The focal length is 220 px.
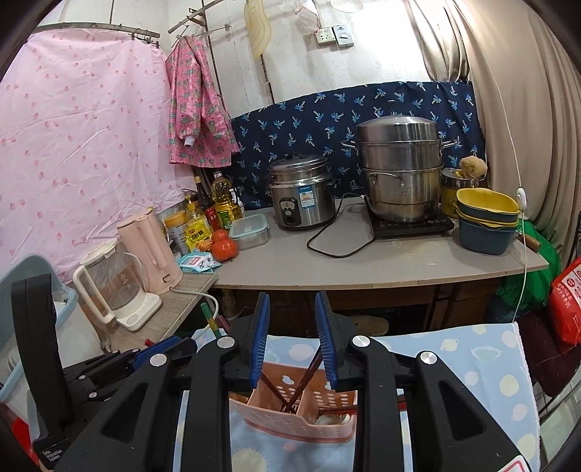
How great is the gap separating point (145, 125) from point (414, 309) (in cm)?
145.7

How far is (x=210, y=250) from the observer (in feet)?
2.64

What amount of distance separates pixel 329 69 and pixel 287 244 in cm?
86.8

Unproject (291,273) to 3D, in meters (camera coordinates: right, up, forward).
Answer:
(-0.003, -0.082, 0.628)

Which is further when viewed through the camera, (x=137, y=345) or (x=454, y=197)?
(x=454, y=197)

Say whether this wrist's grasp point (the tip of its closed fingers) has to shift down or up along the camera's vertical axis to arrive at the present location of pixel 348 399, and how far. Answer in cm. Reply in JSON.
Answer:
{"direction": "down", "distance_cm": 17.5}

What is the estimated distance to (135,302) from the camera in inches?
19.65

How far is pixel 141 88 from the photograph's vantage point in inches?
26.67

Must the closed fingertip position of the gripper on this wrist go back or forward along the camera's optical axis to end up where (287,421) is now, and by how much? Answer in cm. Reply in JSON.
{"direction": "forward", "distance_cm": 7.4}

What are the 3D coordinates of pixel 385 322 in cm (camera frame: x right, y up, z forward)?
(42.2, -35.5, 91.5)

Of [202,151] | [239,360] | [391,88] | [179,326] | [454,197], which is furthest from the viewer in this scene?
[202,151]

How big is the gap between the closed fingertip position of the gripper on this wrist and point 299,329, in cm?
76.4

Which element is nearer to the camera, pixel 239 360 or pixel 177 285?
pixel 239 360

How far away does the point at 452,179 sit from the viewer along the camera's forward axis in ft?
2.13

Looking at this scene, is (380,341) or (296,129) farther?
(296,129)

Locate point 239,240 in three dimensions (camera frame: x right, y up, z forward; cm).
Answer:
(-18.7, 1.2, 78.7)

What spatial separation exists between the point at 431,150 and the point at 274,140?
703mm

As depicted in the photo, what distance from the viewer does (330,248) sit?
0.70m

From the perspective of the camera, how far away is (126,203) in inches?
27.71

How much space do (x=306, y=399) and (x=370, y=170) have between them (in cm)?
61.3

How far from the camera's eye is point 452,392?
45 millimetres

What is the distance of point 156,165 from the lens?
859 mm

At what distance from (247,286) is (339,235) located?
0.35 metres

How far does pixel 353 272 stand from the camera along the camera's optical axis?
0.57 metres

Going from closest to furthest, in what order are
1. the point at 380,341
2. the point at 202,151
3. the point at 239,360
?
the point at 239,360, the point at 380,341, the point at 202,151

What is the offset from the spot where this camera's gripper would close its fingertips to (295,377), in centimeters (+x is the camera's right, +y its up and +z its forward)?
(0.3, -13.4, 12.5)

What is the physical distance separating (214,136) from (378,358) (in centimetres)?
108.2
